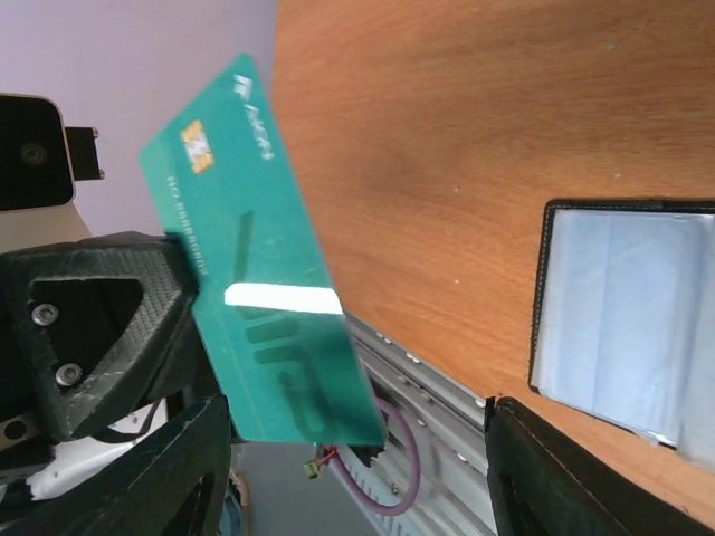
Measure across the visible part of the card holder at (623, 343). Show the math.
Actual span ~ 10.0 cm
Edges: (622, 200), (622, 426)
Apparent span = 426 - 200 = 226 px
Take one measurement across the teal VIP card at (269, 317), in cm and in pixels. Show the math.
Actual span ~ 8.3 cm
Edges: (193, 102), (314, 441)
Apparent span = sqrt((314 - 193)**2 + (441 - 102)**2) = 360 px
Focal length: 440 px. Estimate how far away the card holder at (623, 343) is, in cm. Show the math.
Distance = focal length * actual span / apparent span = 440 * 10.0 / 226 = 19.5 cm
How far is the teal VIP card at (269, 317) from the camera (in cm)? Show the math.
Distance = focal length * actual span / apparent span = 440 * 8.3 / 360 = 10.1 cm
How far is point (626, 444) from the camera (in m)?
0.200
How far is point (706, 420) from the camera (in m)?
0.162
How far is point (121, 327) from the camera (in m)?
0.157
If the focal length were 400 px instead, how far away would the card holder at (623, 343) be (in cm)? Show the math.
Distance = focal length * actual span / apparent span = 400 * 10.0 / 226 = 17.7 cm
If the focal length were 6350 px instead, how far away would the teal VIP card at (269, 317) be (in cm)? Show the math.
Distance = focal length * actual span / apparent span = 6350 * 8.3 / 360 = 146.4 cm
